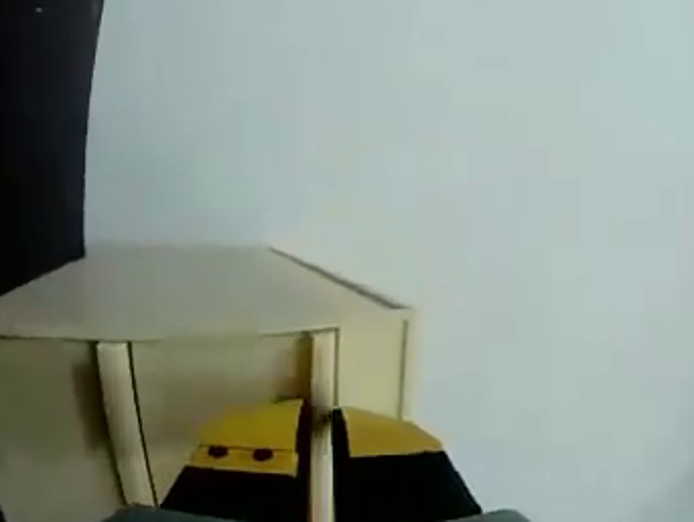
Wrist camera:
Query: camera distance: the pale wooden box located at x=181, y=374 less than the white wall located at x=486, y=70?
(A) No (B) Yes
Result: (B) Yes
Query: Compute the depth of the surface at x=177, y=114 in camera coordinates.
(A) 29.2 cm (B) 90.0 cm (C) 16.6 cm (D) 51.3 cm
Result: (A) 29.2 cm
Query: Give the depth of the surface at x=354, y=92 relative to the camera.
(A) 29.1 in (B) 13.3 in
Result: (B) 13.3 in
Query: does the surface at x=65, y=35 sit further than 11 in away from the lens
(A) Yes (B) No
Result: (B) No
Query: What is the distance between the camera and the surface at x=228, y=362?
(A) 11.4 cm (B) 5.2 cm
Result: (A) 11.4 cm
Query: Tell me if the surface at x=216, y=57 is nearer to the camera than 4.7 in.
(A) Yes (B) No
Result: (B) No
